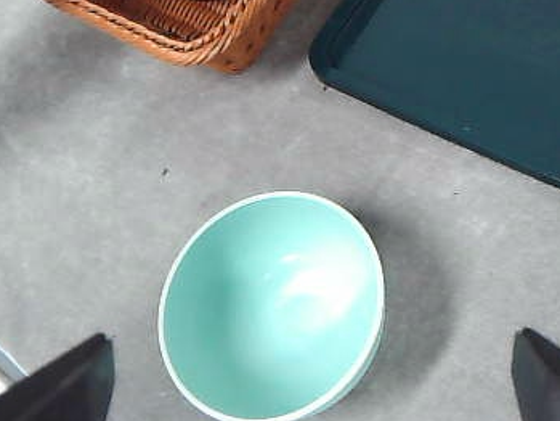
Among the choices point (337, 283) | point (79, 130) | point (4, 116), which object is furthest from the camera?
point (4, 116)

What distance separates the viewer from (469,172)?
407 millimetres

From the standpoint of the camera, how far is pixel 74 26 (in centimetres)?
58.2

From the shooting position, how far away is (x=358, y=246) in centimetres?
37.4

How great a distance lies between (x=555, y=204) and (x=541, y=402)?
0.970 feet

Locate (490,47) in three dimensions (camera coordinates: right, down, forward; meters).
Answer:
(0.127, -0.099, 0.429)

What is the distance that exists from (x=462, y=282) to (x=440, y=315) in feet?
0.071

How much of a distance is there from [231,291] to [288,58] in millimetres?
171

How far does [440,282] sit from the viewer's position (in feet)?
1.272

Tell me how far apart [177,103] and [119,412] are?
208 millimetres

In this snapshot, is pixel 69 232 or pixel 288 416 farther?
pixel 69 232

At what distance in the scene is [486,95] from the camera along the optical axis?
41.7 centimetres

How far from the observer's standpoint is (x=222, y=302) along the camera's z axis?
0.407m

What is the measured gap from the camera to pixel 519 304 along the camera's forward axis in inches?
14.48

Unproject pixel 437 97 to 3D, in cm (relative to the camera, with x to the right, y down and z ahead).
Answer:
(9.5, -6.8, 42.9)

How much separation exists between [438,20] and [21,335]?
0.333 metres

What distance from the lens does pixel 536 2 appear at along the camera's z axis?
0.430 m

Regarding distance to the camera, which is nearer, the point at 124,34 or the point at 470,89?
the point at 470,89

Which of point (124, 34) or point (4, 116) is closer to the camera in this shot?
point (124, 34)

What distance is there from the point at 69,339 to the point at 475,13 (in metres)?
0.324

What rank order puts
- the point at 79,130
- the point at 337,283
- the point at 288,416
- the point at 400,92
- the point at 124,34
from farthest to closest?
the point at 79,130 > the point at 124,34 > the point at 400,92 > the point at 337,283 > the point at 288,416

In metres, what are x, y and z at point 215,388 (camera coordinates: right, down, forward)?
(-0.032, 0.088, 0.366)

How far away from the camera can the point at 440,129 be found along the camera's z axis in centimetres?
41.7
